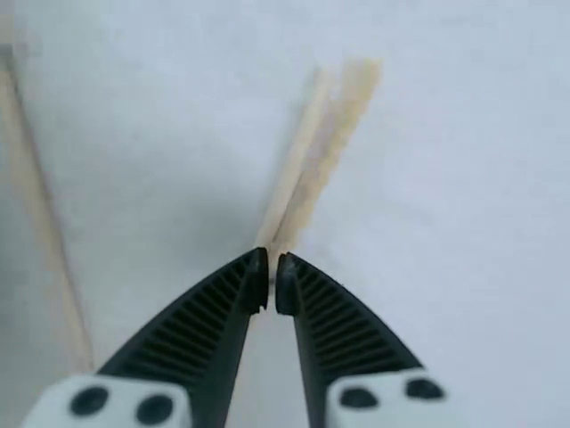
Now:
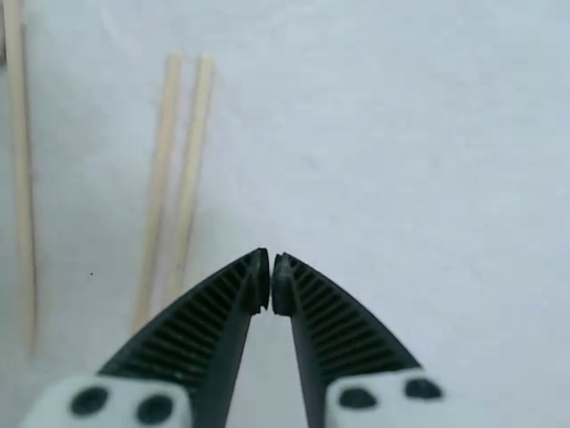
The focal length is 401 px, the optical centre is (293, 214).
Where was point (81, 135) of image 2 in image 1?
[109, 181]
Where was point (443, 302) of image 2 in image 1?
[545, 345]
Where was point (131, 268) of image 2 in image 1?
hidden
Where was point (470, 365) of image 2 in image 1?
[558, 396]
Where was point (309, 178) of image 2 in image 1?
[404, 225]
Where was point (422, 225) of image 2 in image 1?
[538, 272]
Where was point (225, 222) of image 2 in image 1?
hidden
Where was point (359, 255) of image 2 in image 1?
[456, 303]
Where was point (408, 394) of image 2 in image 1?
on the gripper
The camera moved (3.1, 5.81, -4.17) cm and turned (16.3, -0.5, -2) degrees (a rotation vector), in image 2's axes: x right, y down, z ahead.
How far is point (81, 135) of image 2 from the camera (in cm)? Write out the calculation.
Match in image 1: (109, 181)
Lens distortion: small
Corrected for the turn = (109, 181) rotated by (-16.3, 0.5, 2) degrees = (110, 290)
Parallax in y = 290 - 135 = 155 px
Pixels from centre = 290 - 214 = 76 px
Depth = (focal length × move down - pixels from centre × move ahead) / parallax = (401 × 5.81 - 76 × (-4.17)) / 155 = (2329.81 - (-316.92)) / 155 = 2646.73 / 155 = 17.1 cm
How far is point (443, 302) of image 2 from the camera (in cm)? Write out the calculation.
Match in image 1: (545, 345)
Lens distortion: small
Corrected for the turn = (545, 345) rotated by (-16.3, 0.5, 2) degrees = (582, 501)
Parallax in y = 501 - 302 = 199 px
Pixels from centre = 501 - 214 = 287 px
Depth = (focal length × move down - pixels from centre × move ahead) / parallax = (401 × 5.81 - 287 × (-4.17)) / 199 = (2329.81 - (-1196.79)) / 199 = 3526.6 / 199 = 17.7 cm
